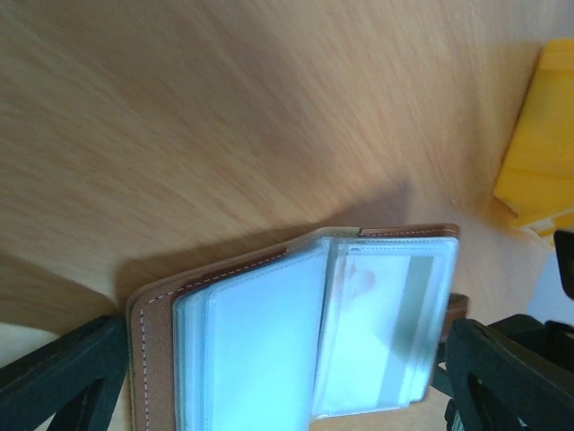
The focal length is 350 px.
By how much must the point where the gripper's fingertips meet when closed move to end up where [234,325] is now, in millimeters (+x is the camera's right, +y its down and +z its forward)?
(-16, 2, 16)

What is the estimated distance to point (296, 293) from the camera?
0.428 feet

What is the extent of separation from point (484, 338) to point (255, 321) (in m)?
0.07

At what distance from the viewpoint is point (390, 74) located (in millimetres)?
159

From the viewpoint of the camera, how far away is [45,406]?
2.58 inches

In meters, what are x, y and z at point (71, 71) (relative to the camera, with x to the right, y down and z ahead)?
(-0.046, -0.030, 0.075)

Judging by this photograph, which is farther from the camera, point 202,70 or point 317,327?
point 317,327

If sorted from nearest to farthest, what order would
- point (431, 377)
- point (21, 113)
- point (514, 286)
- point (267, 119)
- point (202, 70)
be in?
point (21, 113), point (202, 70), point (267, 119), point (431, 377), point (514, 286)

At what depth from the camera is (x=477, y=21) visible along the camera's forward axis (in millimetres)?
209

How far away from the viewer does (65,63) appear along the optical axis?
0.241 feet

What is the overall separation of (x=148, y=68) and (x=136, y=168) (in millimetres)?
25

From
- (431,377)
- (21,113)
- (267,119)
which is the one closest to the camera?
(21,113)

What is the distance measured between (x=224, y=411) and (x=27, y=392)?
7.1cm

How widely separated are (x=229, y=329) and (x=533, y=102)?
13.40 inches

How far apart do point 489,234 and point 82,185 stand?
1.219ft

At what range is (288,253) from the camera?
128 millimetres

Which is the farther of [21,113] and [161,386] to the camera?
[161,386]

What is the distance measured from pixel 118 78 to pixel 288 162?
2.45 inches

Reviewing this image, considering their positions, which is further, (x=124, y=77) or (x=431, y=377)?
(x=431, y=377)

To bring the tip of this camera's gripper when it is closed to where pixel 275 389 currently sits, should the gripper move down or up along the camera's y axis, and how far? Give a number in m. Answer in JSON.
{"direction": "down", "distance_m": 0.034}

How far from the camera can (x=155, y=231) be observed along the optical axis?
0.10m

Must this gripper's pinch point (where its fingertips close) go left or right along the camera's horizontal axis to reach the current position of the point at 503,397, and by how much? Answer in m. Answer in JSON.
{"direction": "right", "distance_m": 0.045}

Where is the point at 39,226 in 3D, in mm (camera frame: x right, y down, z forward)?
(-55, 3, 78)

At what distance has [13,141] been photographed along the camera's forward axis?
7.1cm

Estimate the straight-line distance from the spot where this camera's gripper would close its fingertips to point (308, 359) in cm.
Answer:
5.7

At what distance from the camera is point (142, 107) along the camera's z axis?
87mm

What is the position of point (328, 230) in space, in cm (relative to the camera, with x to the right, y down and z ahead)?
(1.9, 0.7, 15.0)
